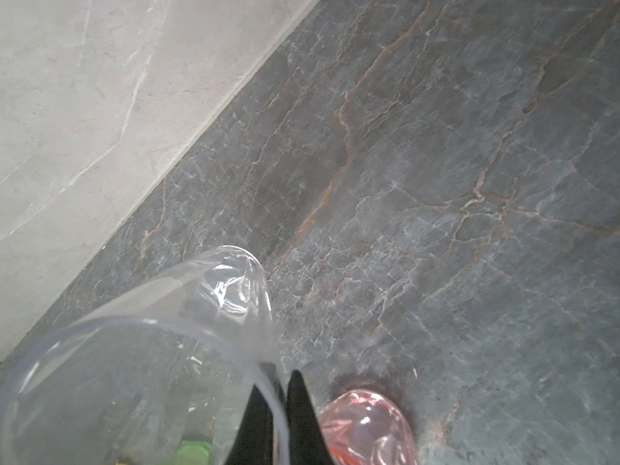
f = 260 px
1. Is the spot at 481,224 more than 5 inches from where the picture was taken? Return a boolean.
True
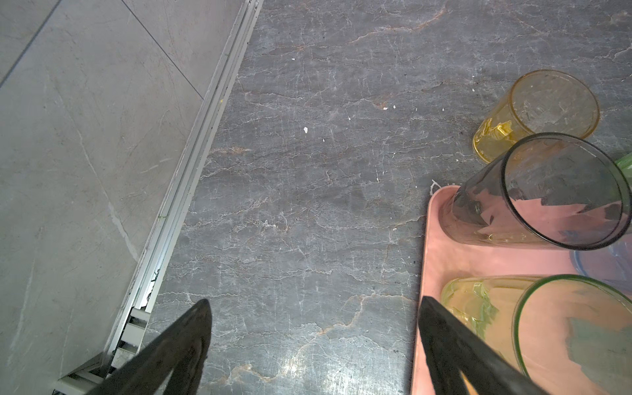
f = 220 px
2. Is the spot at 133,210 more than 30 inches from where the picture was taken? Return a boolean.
False
